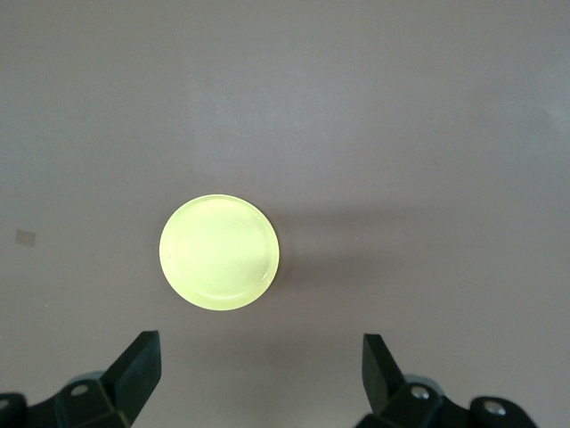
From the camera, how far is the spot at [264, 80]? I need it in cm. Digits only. 51.2
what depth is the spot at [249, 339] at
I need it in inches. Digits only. 22.4
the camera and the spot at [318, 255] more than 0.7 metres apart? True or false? False.
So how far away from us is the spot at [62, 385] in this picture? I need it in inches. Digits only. 22.9
